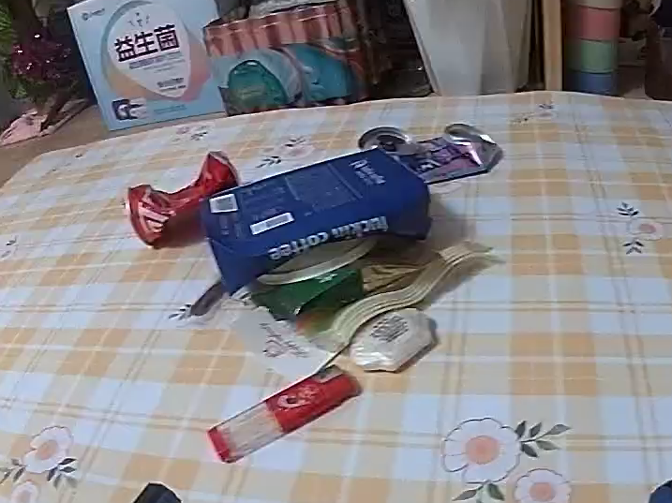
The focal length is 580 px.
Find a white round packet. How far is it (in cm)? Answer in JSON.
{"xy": [391, 341], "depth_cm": 33.0}
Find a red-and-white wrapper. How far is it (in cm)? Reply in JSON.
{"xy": [283, 416], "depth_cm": 30.4}
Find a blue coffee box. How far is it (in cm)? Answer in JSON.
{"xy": [321, 217], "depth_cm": 36.1}
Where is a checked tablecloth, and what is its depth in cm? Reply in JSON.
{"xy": [604, 311], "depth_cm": 34.8}
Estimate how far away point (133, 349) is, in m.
0.371
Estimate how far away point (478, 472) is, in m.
0.275
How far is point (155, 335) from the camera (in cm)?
37.9
